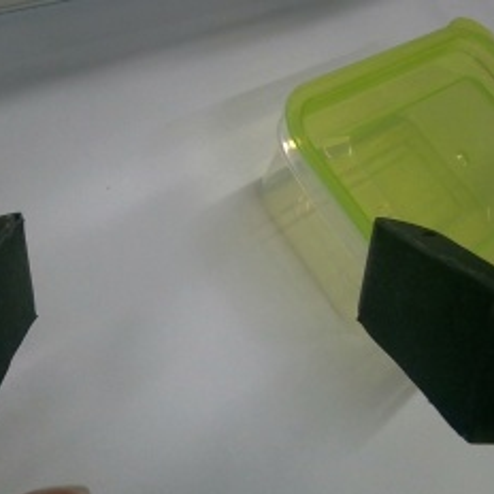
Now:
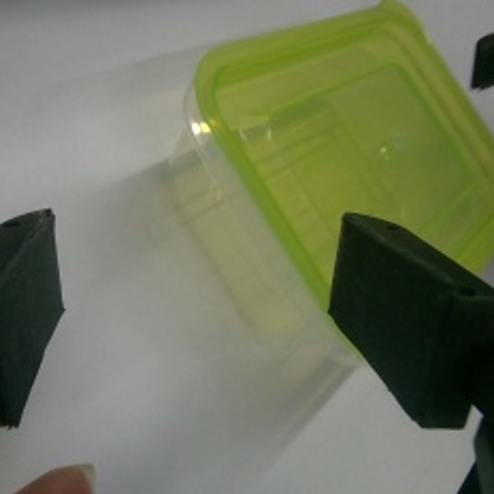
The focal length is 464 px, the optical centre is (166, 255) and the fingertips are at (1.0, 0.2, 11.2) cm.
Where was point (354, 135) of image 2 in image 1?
[433, 143]
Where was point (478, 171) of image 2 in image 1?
out of view
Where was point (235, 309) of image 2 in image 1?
[328, 305]
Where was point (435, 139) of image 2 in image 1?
out of view
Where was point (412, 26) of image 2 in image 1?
[484, 39]
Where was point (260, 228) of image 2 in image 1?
[349, 229]
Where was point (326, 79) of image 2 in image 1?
[404, 97]
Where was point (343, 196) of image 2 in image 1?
[425, 201]
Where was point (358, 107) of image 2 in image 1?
[435, 118]
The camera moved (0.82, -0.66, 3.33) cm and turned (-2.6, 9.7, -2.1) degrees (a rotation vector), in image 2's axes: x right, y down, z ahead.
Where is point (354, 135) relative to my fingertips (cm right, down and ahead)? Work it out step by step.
Same point in image 1: (433, 143)
Lens distortion: small, but there's too little parallax to triangulate reliably
Depth by eye: about 19.0 cm
Right of the camera = (x - centre x) * depth / focal length = (354 - 166) * 19.0 / 464 = 7.7 cm
Down from the camera = (y - centre y) * depth / focal length = (135 - 255) * 19.0 / 464 = -4.9 cm
From the fingertips = (right, down, depth) - fingertips = (7.7, -4.9, 19.0) - (1.0, 0.2, 11.2) = (6.7, -5.1, 7.8) cm
If I closed now, would that point be between the fingertips? no
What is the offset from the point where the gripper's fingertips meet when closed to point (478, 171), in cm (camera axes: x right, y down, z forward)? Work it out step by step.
Same point in image 1: out of view, so can't triangulate
Depth by eye: about 20.3 cm
Right of the camera: about 13.8 cm
Down from the camera: about -3.7 cm
From the fingertips = (right, down, depth) - fingertips = (13.8, -3.7, 20.3) - (1.0, 0.2, 11.2) = (12.8, -3.9, 9.1) cm
If I closed now, would that point be between the fingertips? no
